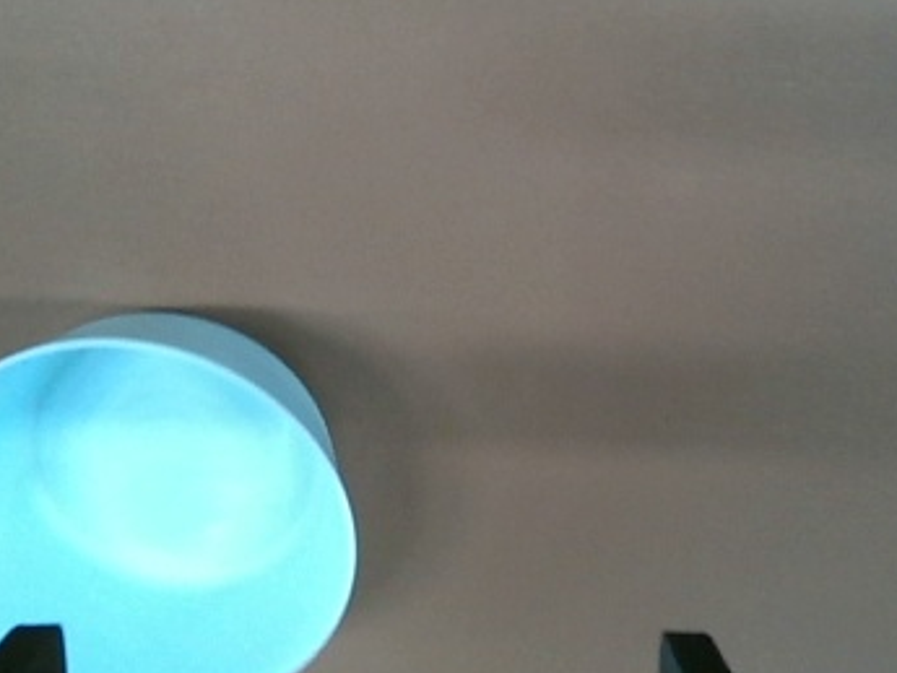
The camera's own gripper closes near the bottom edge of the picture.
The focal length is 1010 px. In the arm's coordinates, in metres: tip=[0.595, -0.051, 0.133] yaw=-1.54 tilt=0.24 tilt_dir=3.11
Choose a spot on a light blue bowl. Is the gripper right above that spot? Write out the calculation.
Light blue bowl: at (128, 484)
Going straight down, the gripper lands at: (401, 333)
Gap right in the image: about -0.086 m
Gap up in the image: about -0.050 m
Image right, in the arm's axes = (cos(yaw), sin(yaw)) = (cos(-1.54), sin(-1.54)) = (0.031, -1.000)
Image up, in the arm's axes = (-sin(yaw), cos(yaw)) = (1.000, 0.031)
Move = gap right * image right + gap up * image up = -0.086 * (0.031, -1.000) + (-0.050) * (1.000, 0.031) = (-0.053, 0.084) m
New position = tip + move = (0.595, -0.051) + (-0.053, 0.084) = (0.542, 0.033) m
Length of the move = sqrt((-0.053)^2 + 0.084^2) = 0.099 m
Lined up (within 0.02 m)? 0.099 >= 0.02, so no
